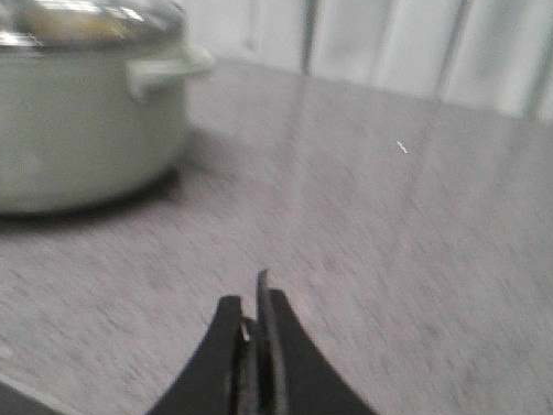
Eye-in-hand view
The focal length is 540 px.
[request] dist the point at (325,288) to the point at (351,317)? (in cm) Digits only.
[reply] 2.9
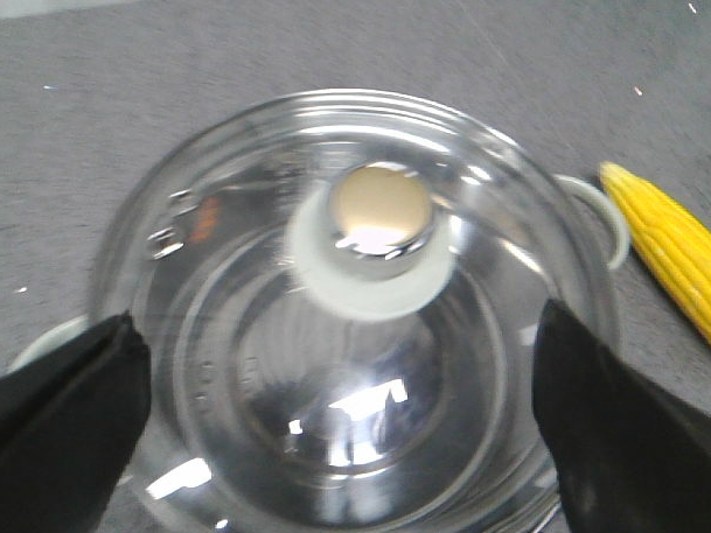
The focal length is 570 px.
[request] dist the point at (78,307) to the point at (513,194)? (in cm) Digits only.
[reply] 29.0
